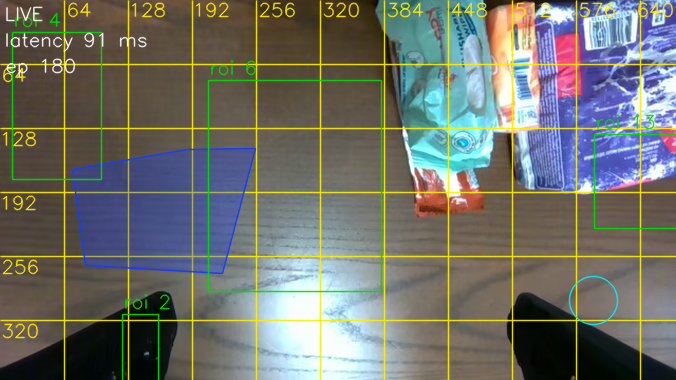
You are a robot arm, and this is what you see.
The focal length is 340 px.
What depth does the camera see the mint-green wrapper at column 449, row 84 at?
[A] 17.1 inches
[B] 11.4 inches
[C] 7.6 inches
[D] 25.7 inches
C
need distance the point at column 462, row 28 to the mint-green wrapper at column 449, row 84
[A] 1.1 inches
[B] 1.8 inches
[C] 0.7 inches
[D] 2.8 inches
A
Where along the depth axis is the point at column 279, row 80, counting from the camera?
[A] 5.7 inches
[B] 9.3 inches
B
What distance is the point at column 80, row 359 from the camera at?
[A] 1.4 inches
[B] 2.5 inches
B
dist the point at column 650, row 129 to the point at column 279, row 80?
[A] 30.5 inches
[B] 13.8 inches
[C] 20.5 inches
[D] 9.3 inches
D
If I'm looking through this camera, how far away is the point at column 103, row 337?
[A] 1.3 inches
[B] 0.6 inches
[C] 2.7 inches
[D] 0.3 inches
C
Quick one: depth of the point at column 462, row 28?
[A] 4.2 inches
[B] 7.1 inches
B
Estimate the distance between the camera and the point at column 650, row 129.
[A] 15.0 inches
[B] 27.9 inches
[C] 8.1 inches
C
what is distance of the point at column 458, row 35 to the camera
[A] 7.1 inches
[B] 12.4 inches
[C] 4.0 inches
A
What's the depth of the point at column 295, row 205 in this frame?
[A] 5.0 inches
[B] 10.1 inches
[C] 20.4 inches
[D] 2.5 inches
B
